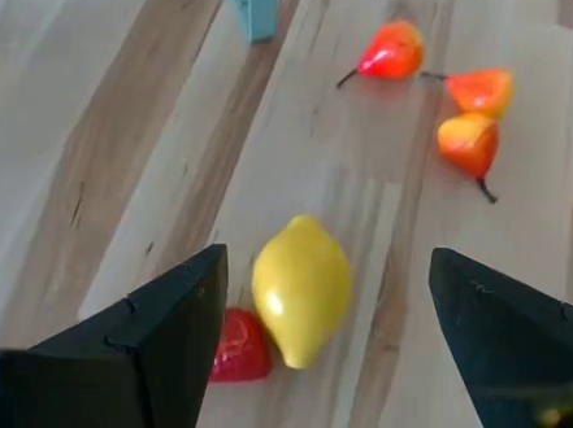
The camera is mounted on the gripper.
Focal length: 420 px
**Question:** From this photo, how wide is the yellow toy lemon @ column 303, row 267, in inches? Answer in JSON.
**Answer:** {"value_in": 1.8}

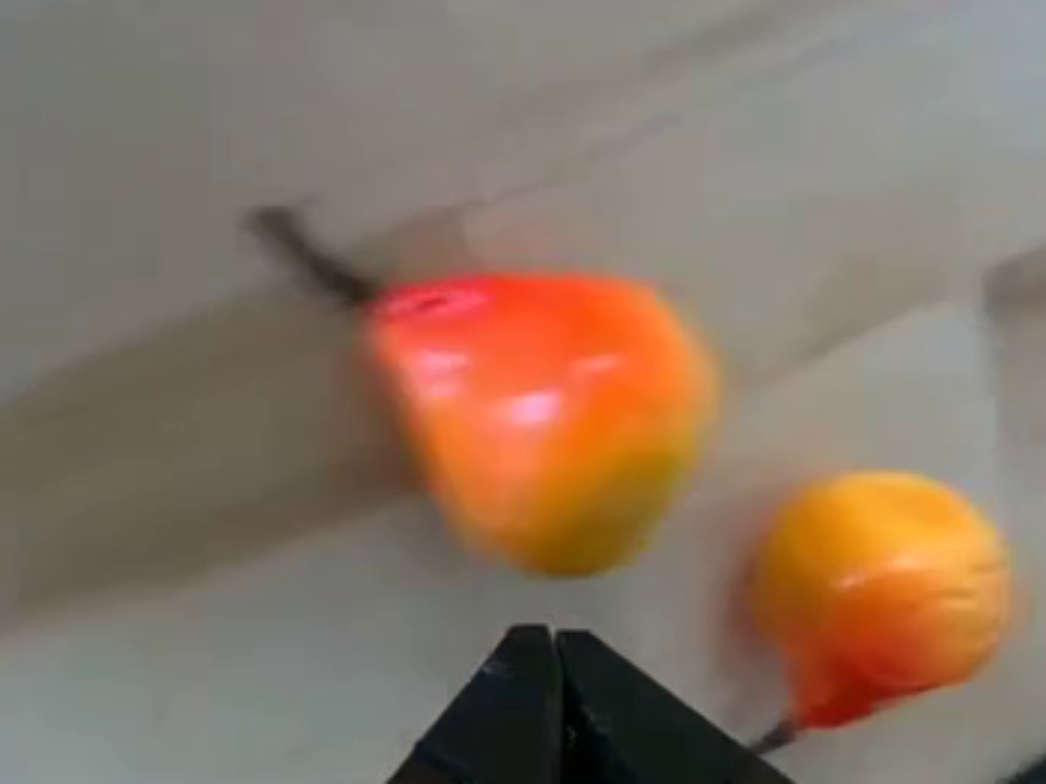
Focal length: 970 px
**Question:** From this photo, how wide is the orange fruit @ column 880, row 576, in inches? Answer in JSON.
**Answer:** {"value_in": 1.2}

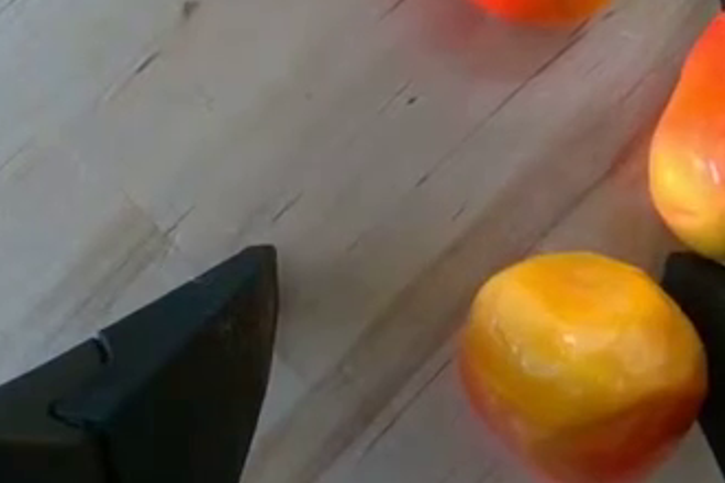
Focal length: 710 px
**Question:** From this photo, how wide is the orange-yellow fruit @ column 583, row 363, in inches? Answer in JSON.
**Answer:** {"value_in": 1.2}

